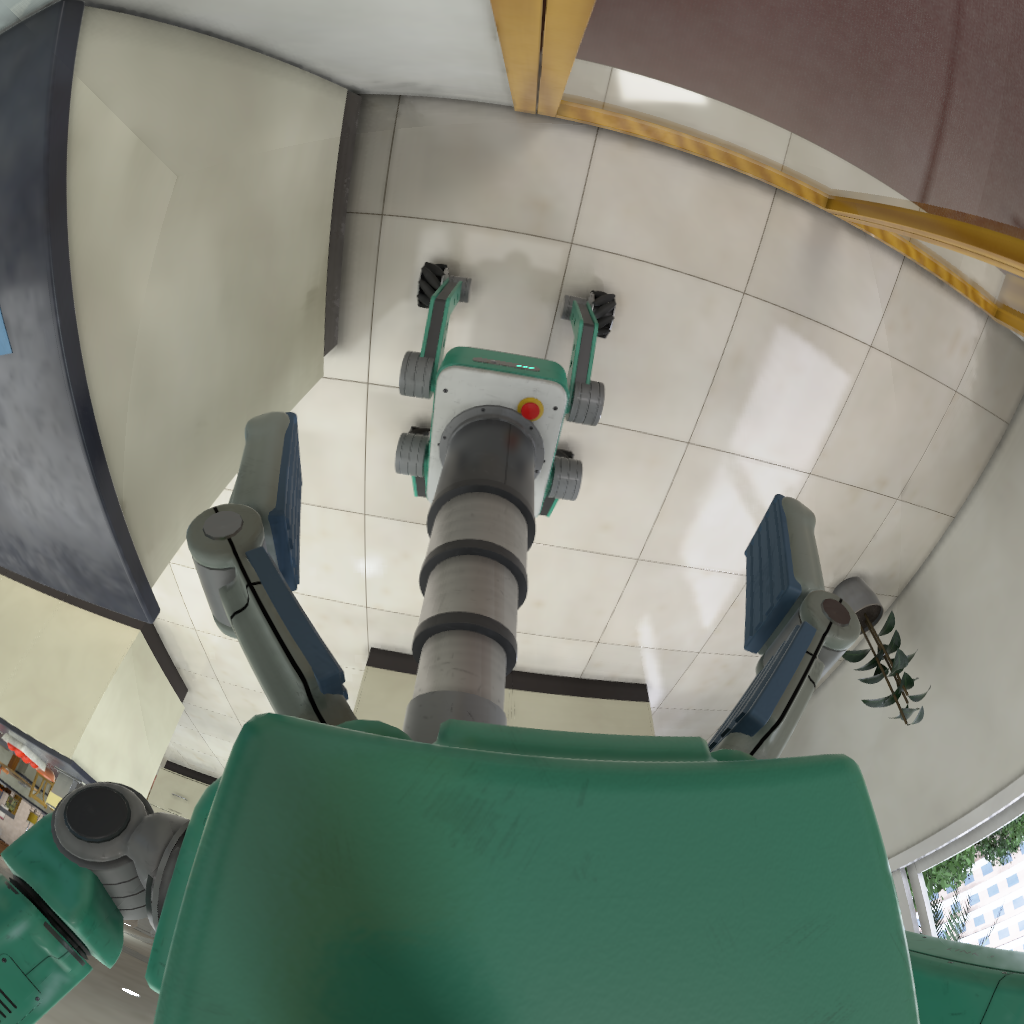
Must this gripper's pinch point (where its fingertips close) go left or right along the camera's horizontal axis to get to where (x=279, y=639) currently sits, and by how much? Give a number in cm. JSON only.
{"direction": "left", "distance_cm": 4.1}

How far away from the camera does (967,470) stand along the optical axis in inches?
51.38

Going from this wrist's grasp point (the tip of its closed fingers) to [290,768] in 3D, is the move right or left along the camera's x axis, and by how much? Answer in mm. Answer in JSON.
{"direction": "left", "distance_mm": 27}

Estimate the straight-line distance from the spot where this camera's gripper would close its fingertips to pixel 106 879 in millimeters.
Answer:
443

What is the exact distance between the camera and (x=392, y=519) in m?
1.535

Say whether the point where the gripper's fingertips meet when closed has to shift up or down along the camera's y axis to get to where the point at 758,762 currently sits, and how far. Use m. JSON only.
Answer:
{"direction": "down", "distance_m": 0.034}

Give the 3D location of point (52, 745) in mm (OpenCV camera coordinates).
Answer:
(-1957, 995, 1288)

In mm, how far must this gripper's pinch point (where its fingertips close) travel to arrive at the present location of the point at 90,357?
524

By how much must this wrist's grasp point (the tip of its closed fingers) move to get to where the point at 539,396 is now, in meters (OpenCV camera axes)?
(0.040, -0.195, 0.722)

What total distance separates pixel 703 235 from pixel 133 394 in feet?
3.826

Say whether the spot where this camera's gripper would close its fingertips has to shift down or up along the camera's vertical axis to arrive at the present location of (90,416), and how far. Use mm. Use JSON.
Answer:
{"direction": "up", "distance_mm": 91}

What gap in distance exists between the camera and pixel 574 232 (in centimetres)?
101.1

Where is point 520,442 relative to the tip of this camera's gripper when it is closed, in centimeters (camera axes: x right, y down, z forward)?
(0.7, -11.1, 70.6)

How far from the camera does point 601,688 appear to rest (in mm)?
1989

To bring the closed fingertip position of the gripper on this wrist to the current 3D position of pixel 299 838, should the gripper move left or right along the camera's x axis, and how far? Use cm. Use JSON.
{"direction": "left", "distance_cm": 2.5}

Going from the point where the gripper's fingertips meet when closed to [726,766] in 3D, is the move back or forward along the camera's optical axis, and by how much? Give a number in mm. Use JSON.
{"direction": "back", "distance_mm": 82}

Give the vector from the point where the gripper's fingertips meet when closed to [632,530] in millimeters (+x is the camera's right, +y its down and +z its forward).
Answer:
(371, 65, 1400)

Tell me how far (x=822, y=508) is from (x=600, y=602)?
0.851 m

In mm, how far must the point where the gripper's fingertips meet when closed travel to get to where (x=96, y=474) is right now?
526

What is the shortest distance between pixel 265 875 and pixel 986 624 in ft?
7.033
